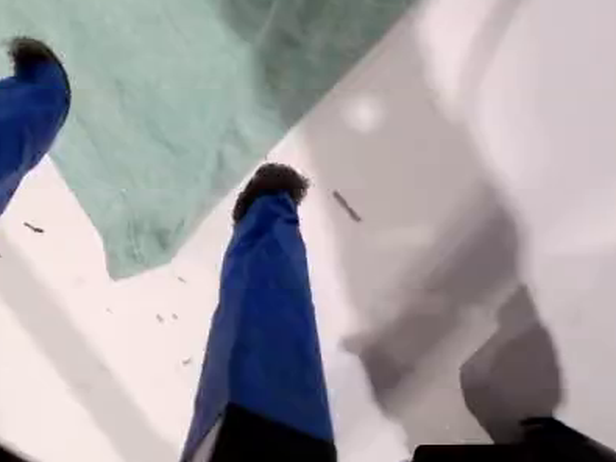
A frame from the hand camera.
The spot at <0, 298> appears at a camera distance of 36.3 cm.
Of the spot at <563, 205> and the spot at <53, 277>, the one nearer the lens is the spot at <563, 205>.
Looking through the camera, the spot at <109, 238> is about 32.5 cm away.
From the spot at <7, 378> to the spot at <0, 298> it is 4.8 cm.
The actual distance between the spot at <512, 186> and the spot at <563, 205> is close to 1.7 cm.
